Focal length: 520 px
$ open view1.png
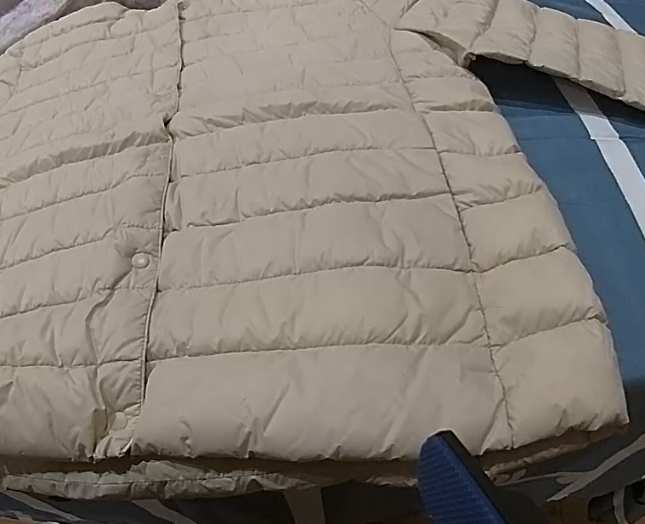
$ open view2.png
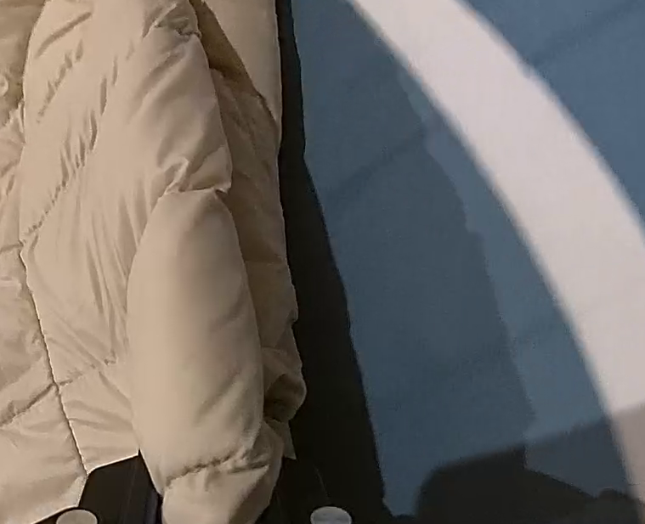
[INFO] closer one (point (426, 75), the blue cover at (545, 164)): The blue cover at (545, 164).
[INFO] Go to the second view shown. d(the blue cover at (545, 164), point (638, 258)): 3.5 centimeters.
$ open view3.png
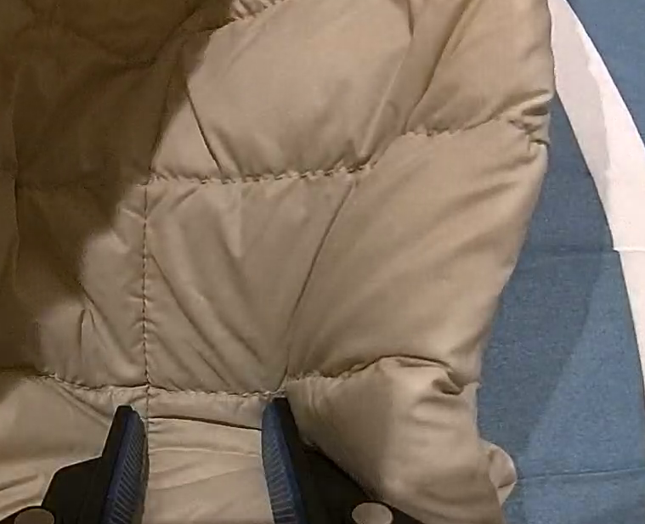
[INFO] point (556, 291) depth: 14.3 centimeters.
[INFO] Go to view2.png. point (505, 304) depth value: 12.7 centimeters.
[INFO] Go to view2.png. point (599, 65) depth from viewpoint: 12.5 centimeters.
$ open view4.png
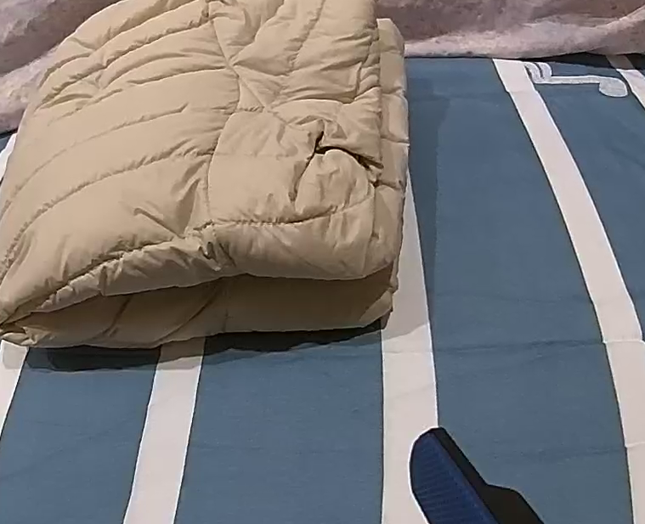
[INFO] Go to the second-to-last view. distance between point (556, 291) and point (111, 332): 12.3 centimeters.
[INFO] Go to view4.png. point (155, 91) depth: 29.5 centimeters.
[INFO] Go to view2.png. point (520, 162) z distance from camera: 13.3 centimeters.
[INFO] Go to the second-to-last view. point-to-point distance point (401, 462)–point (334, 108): 7.6 centimeters.
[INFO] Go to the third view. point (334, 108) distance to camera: 11.5 centimeters.
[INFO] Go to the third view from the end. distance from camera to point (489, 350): 12.7 centimeters.
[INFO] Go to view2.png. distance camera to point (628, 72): 12.1 centimeters.
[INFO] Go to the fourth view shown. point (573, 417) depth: 21.5 centimeters.
